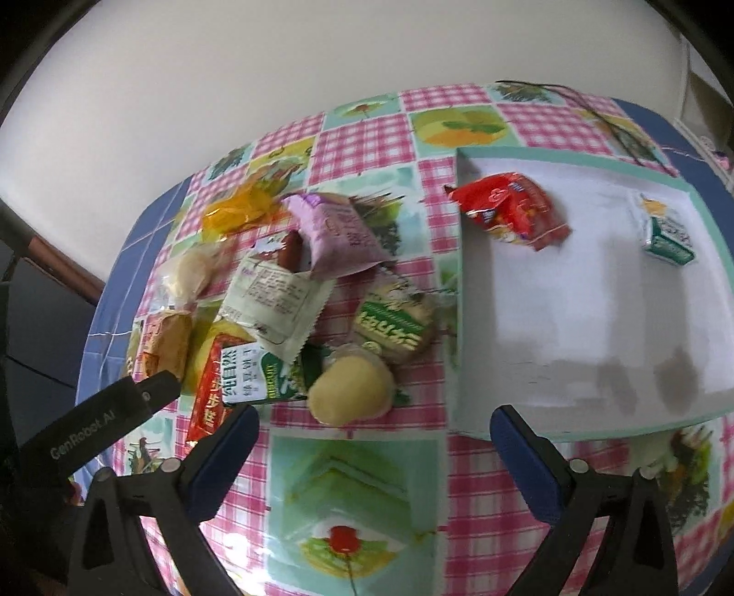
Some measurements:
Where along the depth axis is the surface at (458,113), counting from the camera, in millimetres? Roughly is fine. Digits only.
268
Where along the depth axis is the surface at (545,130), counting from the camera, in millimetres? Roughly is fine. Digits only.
223
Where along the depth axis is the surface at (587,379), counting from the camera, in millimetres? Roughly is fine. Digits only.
136
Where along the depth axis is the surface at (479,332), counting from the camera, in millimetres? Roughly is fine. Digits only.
169
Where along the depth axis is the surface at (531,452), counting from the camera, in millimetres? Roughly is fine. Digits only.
71
